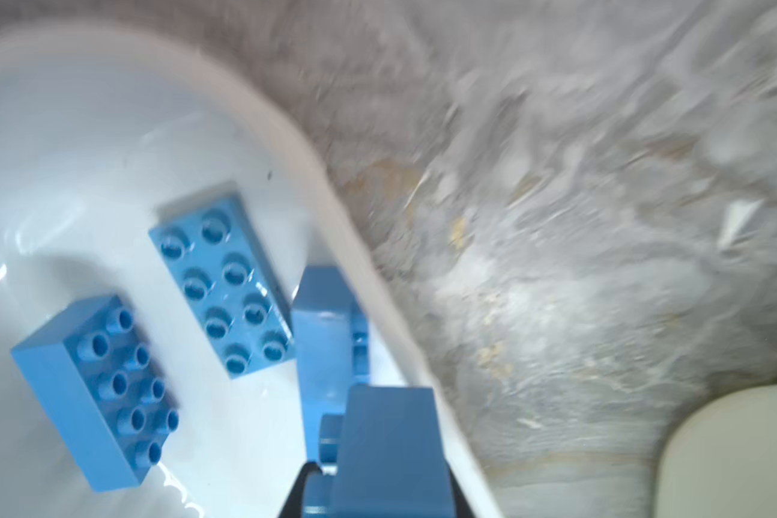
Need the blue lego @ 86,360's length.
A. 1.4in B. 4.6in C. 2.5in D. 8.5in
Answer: C
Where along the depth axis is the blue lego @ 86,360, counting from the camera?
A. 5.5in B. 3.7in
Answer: A
